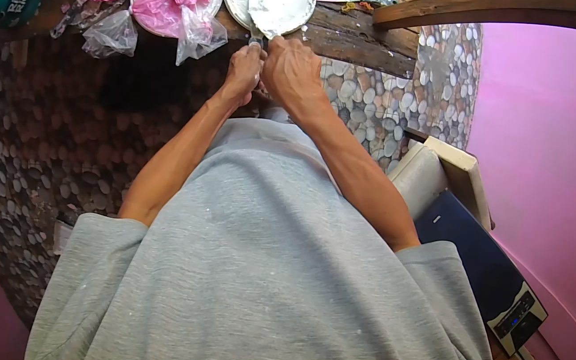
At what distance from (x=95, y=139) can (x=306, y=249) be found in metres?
1.314

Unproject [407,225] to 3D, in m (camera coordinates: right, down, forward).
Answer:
(0.151, 0.057, 0.319)

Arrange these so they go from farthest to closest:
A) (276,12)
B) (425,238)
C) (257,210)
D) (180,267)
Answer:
1. (425,238)
2. (276,12)
3. (257,210)
4. (180,267)

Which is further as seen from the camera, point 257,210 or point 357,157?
point 357,157

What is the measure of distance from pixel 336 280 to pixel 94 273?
7.88 inches

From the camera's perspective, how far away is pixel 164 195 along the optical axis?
0.318 m

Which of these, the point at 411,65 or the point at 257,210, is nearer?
the point at 257,210

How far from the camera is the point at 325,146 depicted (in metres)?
0.315

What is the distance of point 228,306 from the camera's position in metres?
0.181

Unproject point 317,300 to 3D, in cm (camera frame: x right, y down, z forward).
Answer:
(2.7, 9.9, 21.0)

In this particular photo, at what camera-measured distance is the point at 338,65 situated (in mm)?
1253

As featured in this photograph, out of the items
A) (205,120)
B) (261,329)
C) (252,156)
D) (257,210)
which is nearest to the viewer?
(261,329)

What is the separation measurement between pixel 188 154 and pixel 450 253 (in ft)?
1.138

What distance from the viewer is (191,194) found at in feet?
1.021

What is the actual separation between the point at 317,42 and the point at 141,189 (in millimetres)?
430

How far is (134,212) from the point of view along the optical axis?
0.983ft

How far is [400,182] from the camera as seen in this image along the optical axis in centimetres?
114.7

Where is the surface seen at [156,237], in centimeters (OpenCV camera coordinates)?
(-12.1, 5.6, 23.1)

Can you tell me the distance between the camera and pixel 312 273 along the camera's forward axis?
228mm

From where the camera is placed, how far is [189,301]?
18.4cm

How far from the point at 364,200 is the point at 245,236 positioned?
14.8 centimetres

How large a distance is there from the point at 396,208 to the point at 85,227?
35.8cm

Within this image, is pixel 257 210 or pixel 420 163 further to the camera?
pixel 420 163
